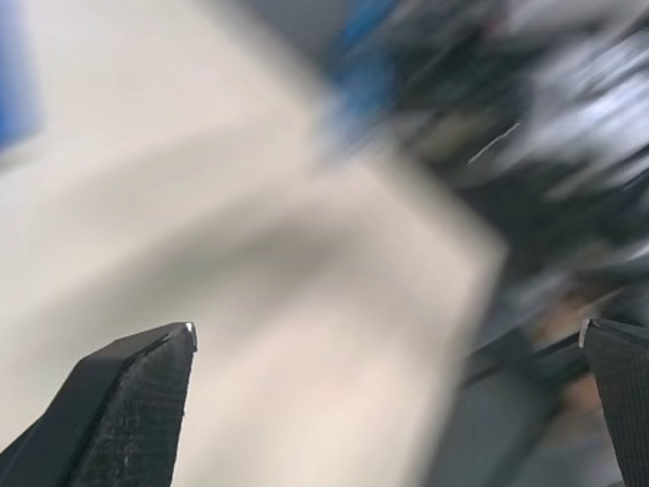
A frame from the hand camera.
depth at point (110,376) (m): 0.072
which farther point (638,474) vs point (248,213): point (248,213)
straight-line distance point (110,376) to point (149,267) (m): 0.192
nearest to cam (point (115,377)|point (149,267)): point (115,377)
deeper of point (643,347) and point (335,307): point (335,307)
